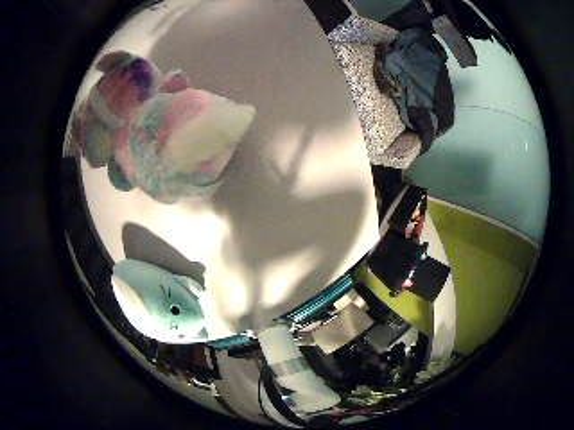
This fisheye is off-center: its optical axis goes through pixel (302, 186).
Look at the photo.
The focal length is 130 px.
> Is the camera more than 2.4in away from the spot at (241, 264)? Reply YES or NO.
YES
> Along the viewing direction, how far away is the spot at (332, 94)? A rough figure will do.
14cm
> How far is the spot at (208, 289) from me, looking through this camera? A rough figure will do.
13cm
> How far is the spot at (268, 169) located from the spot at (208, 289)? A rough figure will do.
19cm
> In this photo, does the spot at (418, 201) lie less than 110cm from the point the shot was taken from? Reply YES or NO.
YES
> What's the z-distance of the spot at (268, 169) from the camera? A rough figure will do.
13cm
